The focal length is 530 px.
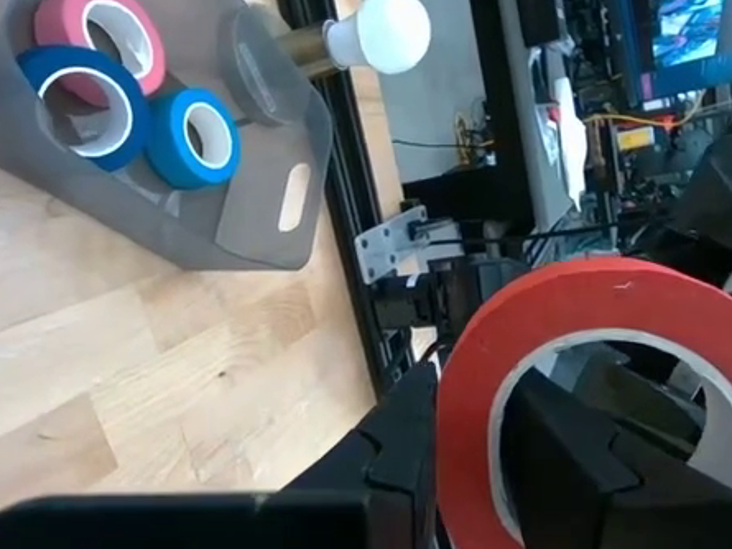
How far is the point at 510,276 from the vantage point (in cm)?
50.1

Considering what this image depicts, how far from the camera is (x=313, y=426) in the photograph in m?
0.47

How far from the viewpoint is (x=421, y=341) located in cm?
61.5

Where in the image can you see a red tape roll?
(637,357)

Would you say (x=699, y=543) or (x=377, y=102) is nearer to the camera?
(x=699, y=543)

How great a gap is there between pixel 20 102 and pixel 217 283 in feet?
0.61

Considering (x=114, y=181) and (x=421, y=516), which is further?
(x=114, y=181)

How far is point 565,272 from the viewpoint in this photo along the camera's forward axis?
3.32 inches

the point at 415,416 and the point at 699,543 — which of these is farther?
the point at 415,416

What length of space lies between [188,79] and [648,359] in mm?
343

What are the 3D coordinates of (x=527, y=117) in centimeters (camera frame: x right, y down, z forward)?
(22.5, -21.9, 72.8)

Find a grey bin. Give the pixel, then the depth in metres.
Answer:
(273,166), 0.395 metres

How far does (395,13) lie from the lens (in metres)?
0.38

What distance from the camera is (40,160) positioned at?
0.27 metres

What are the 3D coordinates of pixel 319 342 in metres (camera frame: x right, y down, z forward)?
(-0.041, 0.063, 0.494)

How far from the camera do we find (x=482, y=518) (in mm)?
88

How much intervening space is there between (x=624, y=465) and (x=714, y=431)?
0.141 ft

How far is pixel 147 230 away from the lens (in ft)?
1.04

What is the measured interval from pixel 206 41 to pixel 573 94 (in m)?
0.78
